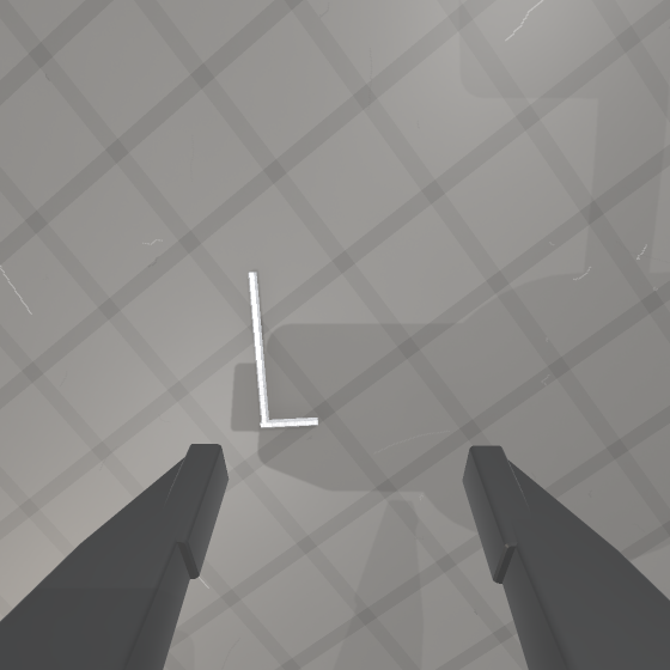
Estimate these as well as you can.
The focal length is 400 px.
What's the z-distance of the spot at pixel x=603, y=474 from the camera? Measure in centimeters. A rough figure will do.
15 centimeters
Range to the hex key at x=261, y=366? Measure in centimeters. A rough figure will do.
14 centimeters
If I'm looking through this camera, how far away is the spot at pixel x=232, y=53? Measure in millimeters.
132 millimeters
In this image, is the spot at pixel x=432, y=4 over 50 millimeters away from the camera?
yes
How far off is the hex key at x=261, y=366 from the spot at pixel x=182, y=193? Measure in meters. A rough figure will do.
0.07 meters
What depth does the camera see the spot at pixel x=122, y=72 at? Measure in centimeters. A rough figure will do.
13 centimeters
